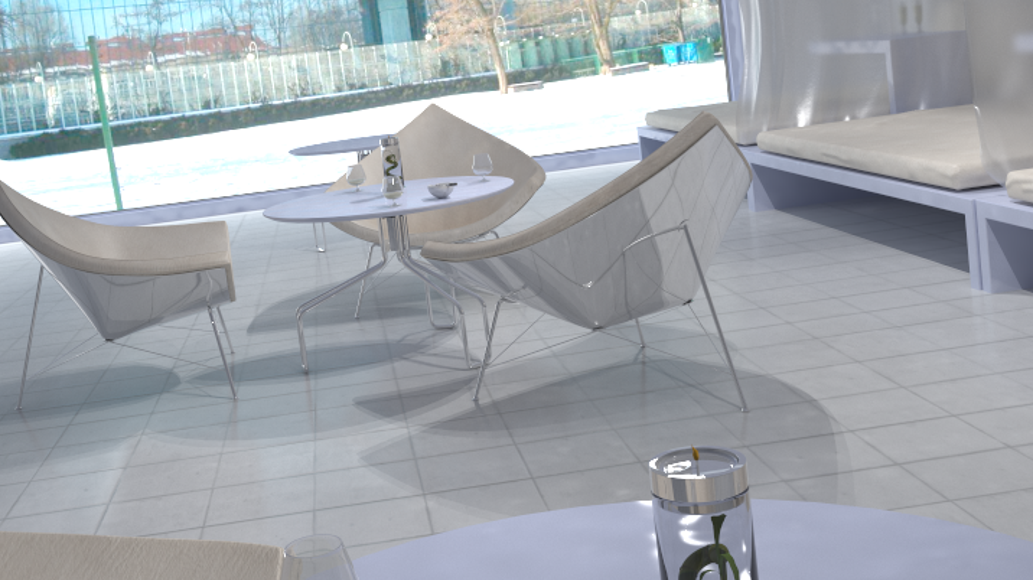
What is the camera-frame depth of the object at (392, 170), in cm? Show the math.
Opposite edges: (391, 135), (393, 198)
Actual span across the line of sight ≈ 20.7 cm
Apparent span = √((393 - 391)² + (198 - 135)²) = 63 px
Focal length ≈ 1280 px
Distance = focal length × actual span / apparent span = 1280 × 20.7 / 63 = 420.6 cm
